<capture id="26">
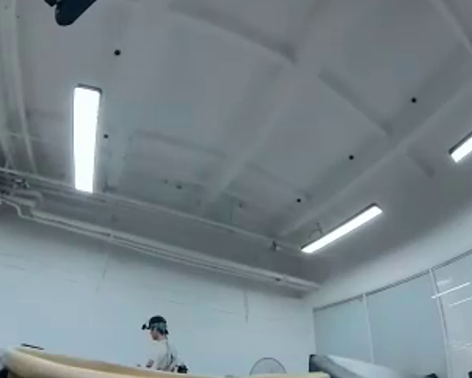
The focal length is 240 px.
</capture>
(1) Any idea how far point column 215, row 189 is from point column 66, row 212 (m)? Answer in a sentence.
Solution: That's roughly 2.37 meters.
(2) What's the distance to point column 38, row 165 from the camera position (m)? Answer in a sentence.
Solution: I'd estimate 2.93 meters.
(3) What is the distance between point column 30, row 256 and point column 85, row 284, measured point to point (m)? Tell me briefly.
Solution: Best guess: 0.96 meters.
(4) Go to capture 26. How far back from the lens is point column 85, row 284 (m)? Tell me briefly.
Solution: Close to 2.70 meters.
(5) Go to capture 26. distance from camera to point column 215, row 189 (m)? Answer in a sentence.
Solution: It's about 3.72 meters away.
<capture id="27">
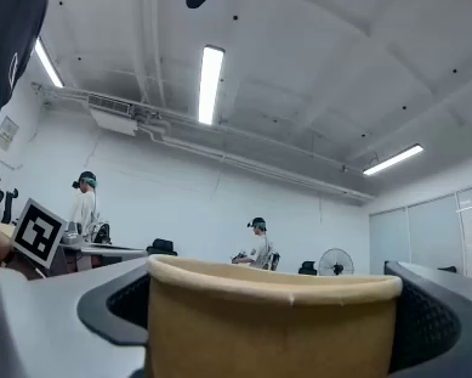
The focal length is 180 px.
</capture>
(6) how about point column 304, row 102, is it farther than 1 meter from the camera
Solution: yes
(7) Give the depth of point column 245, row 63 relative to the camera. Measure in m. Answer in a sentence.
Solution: It's about 2.52 meters away.
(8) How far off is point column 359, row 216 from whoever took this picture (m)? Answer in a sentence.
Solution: The depth is 4.17 meters.
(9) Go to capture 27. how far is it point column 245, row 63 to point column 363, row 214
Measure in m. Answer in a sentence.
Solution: They're about 4.64 meters apart.
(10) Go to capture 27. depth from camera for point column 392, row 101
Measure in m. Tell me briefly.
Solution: Looks like 2.29 meters.
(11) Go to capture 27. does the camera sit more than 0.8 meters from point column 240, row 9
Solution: yes
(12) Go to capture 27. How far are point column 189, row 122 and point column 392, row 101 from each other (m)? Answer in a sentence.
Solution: It's about 3.82 meters.
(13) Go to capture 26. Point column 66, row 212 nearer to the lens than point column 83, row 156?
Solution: no
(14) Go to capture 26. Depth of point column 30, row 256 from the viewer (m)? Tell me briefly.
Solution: About 2.47 meters from the camera.
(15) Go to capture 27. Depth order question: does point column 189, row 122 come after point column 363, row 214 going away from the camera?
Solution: no
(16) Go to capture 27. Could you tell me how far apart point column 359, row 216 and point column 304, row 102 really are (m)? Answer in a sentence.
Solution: The distance is about 3.38 meters.
